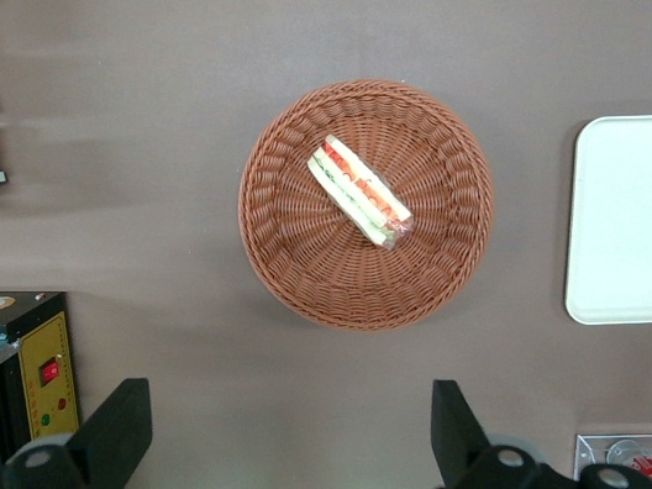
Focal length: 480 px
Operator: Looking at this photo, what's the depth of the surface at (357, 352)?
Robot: Approx. 64.7cm
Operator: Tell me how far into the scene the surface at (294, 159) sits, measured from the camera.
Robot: Approx. 57.9cm
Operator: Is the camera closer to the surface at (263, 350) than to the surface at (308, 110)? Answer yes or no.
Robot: No
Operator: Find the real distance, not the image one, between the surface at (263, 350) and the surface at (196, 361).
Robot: Approx. 9.3cm
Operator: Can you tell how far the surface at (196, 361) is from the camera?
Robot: Approx. 65.5cm
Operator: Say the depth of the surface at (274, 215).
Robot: Approx. 59.1cm
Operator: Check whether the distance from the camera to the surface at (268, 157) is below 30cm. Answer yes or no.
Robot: No
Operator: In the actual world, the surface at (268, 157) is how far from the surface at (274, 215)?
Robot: Approx. 7.7cm
